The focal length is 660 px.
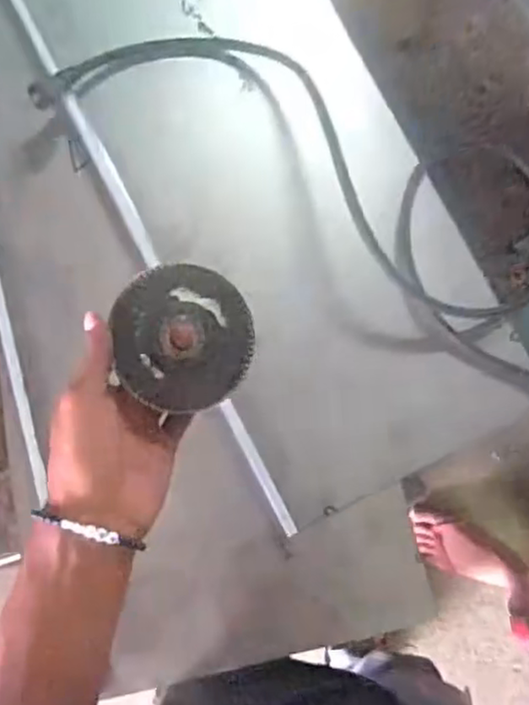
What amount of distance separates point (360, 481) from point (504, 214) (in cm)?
27.0

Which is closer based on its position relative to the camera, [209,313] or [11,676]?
[11,676]

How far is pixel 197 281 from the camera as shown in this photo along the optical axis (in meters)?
0.43

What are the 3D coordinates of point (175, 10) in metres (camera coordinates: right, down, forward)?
(-0.086, -0.298, 0.657)

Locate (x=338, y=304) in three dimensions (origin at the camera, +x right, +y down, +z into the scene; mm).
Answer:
(60, -35, 598)

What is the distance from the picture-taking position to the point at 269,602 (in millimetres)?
530

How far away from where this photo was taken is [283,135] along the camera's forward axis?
0.63 meters

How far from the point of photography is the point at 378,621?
53.0 centimetres

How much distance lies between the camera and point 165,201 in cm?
61.1

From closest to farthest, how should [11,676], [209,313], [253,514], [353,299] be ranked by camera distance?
[11,676] < [209,313] < [253,514] < [353,299]

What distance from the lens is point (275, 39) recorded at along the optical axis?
659 mm

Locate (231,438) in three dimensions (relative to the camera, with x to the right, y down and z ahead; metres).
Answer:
(-0.030, 0.076, 0.557)

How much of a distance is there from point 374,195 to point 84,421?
360mm

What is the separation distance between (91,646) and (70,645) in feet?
0.05

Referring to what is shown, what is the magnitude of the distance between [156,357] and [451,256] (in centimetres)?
30.8

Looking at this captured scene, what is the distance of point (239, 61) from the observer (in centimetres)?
64.9

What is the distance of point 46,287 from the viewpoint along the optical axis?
23.16 inches

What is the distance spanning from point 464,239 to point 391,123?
0.394ft

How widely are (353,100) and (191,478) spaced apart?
0.36 meters

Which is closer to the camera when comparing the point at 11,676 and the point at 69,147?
the point at 11,676

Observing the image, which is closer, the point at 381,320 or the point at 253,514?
the point at 253,514

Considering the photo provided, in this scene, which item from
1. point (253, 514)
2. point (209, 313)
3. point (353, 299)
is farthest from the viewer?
point (353, 299)

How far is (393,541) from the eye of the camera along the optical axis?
55.3 cm
